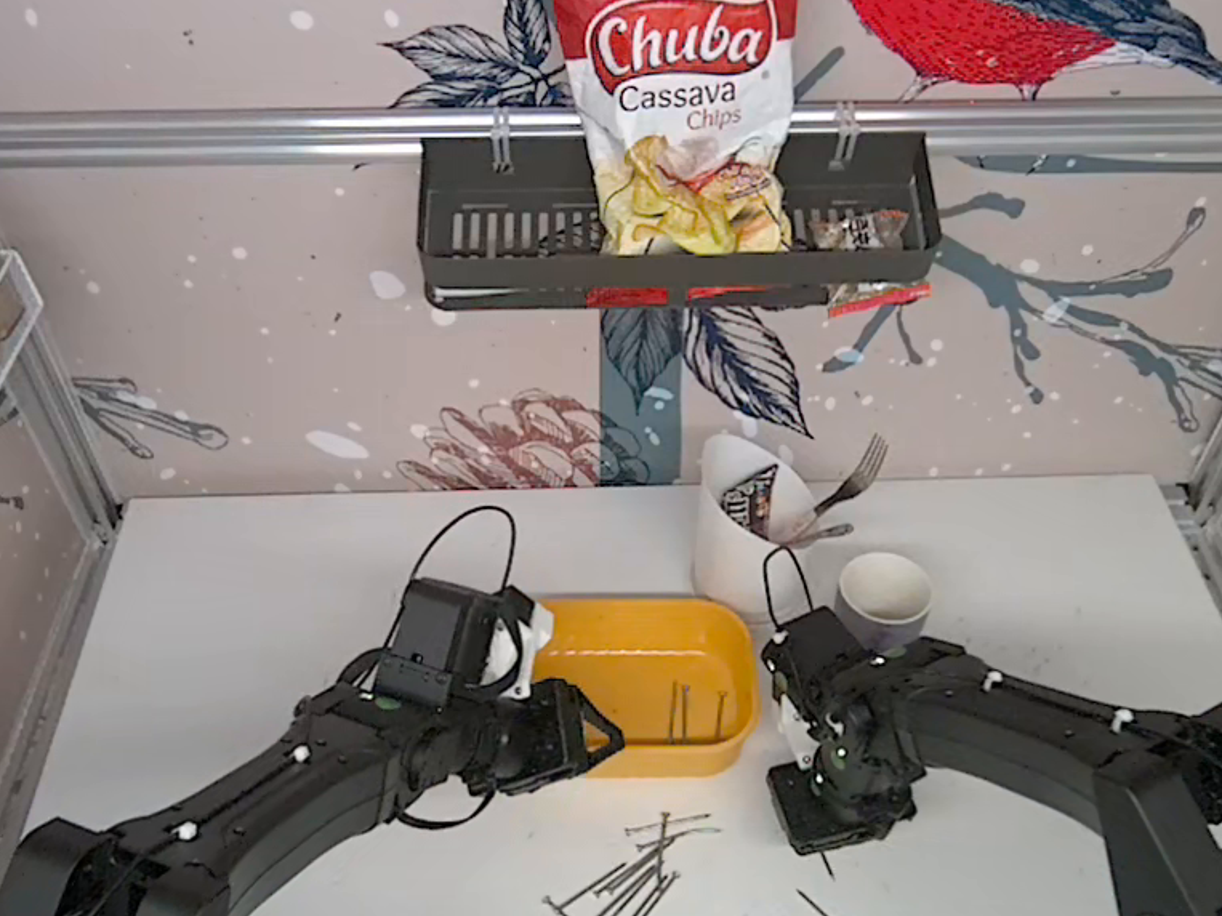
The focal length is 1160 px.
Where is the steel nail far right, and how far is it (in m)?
(799, 892), 0.952 m
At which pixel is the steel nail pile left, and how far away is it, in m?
(609, 913), 0.942 m
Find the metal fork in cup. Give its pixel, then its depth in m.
(872, 458), 1.068 m
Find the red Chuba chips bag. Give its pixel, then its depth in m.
(678, 47), 0.815 m
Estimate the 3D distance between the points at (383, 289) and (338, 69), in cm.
21.5
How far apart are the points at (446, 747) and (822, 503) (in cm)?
51.6
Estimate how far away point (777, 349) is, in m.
1.173
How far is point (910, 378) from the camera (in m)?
1.200
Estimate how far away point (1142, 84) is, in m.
0.958
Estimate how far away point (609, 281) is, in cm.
91.0
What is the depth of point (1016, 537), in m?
1.235
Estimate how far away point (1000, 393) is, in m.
1.210
